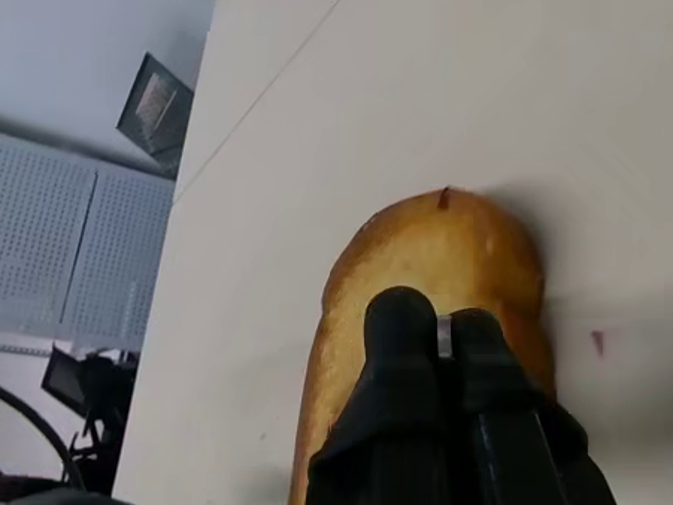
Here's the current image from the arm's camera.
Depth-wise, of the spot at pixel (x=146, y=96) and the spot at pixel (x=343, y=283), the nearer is the spot at pixel (x=343, y=283).
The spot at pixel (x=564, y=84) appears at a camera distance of 15.9 centimetres.
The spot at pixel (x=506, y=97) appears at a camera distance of 18.2 centimetres.
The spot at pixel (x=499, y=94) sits 18.5 centimetres from the camera.
